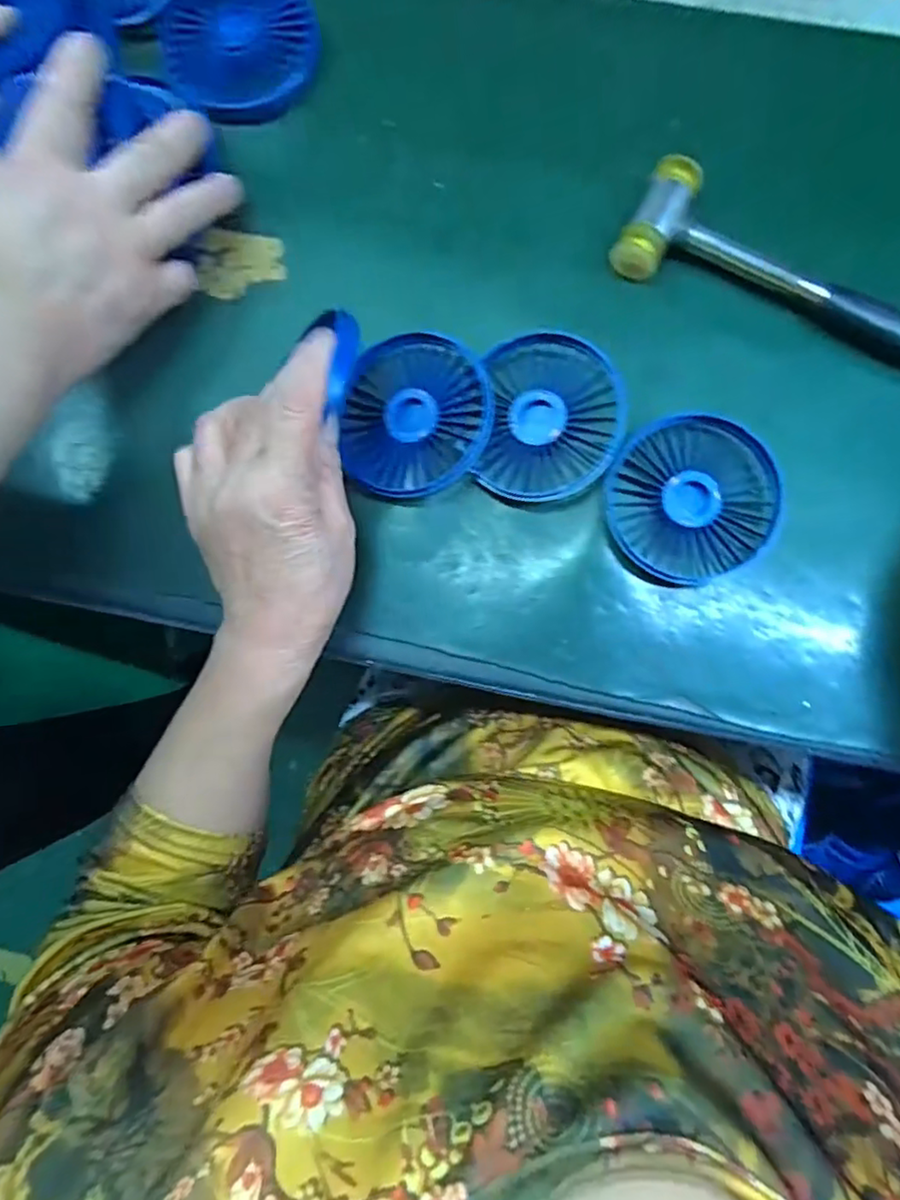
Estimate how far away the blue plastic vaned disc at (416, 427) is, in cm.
33.6
